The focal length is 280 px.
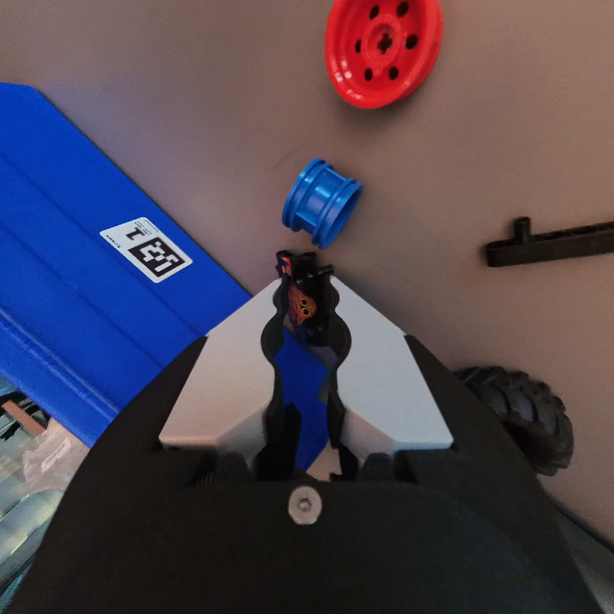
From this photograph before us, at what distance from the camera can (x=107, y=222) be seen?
15.7 cm

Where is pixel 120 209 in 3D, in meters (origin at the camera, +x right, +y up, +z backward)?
(-0.111, 0.058, -0.168)

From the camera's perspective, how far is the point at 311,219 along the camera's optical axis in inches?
4.30

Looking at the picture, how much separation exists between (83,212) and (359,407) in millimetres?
174

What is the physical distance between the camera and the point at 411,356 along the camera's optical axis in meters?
0.09

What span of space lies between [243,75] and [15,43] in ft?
0.53

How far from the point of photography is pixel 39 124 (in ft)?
0.54

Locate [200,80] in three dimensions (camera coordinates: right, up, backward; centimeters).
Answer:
(-4.8, 10.3, -12.9)

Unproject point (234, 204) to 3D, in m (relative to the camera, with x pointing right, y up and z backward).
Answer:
(-0.041, 0.057, -0.159)

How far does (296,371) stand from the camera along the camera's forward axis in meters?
0.18

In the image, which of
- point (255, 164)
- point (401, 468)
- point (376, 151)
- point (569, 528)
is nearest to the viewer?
point (401, 468)

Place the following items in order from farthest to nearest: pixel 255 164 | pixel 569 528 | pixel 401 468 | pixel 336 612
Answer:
1. pixel 569 528
2. pixel 255 164
3. pixel 401 468
4. pixel 336 612

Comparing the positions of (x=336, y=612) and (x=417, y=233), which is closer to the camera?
(x=336, y=612)

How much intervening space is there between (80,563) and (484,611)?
6.1 centimetres

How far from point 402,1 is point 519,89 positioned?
0.140ft

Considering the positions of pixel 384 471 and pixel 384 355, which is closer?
pixel 384 471

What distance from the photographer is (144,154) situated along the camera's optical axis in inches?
6.65

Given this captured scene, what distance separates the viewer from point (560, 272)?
10.6 centimetres

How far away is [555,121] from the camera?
3.38 inches

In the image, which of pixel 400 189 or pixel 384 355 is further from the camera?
pixel 400 189

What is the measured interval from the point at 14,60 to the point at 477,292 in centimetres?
29.8

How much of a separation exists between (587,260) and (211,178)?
6.76 inches

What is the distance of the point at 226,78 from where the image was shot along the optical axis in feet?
0.40
